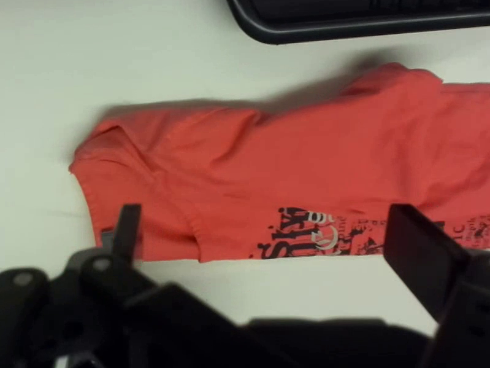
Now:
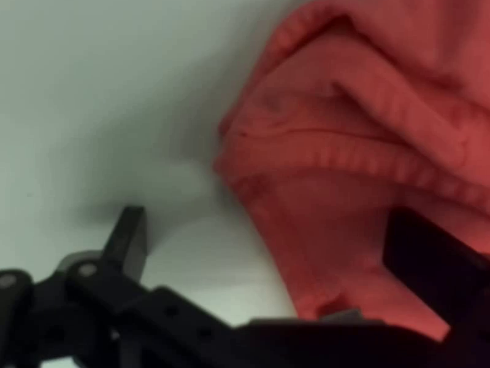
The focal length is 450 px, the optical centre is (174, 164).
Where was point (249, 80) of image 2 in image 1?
[88, 137]
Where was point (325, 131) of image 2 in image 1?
[111, 163]
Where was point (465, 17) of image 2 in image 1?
[159, 137]
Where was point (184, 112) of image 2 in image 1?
[60, 143]
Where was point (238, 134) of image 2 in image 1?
[78, 158]
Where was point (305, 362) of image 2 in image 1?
on the gripper
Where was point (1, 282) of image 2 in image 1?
on the gripper
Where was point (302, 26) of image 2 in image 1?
[107, 125]
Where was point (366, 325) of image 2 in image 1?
on the gripper
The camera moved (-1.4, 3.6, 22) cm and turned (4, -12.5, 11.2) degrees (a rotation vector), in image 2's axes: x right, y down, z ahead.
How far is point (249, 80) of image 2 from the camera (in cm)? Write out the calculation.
Same point in image 1: (88, 137)
Lens distortion: small
Corrected for the turn = (88, 137) rotated by (-4, 12.5, -11.2) degrees = (186, 176)
Parallax in y = 176 − 80 = 96 px
Pixels from centre = 176 − 164 = 12 px
Depth = (focal length × move down − pixels from centre × move ahead) ÷ parallax = (450 × 3.6 − 12 × 22) ÷ 96 = (1620 − 264) ÷ 96 = 1356 ÷ 96 = 14.1 cm
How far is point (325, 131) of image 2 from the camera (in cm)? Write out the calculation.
Same point in image 1: (111, 163)
Lens distortion: small
Corrected for the turn = (111, 163) rotated by (-4, 12.5, -11.2) degrees = (213, 197)
Parallax in x = 213 − 325 = -112 px
Pixels from centre = 213 − 174 = 39 px
Depth = (focal length × move right − pixels from centre × move ahead) ÷ parallax = (450 × (-1.4) − 39 × 22) ÷ (-112) = (-630 − 858) ÷ (-112) = -1488 ÷ (-112) = 13.3 cm
